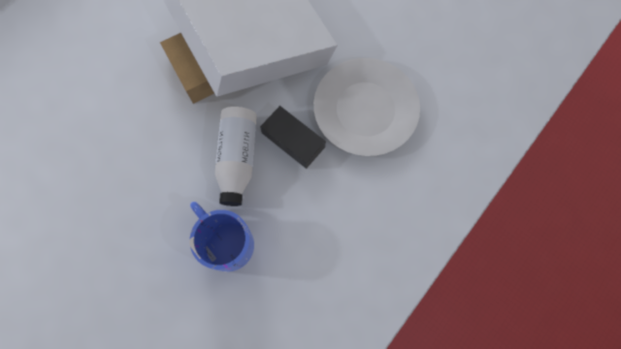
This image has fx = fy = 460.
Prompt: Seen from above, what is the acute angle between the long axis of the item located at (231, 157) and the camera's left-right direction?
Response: 88°

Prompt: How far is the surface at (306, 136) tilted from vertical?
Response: 90°

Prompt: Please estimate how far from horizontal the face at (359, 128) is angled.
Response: 0°

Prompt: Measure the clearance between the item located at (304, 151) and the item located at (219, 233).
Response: 0.113 m

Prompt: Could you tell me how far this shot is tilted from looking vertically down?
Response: 16°

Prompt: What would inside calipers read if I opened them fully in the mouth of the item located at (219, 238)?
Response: 0.062 m

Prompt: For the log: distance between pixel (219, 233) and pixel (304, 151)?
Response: 0.158 m

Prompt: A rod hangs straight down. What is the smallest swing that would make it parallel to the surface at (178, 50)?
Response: 90°

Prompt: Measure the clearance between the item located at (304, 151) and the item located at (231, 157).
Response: 0.006 m

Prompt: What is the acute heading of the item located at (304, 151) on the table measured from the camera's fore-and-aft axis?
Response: 51°

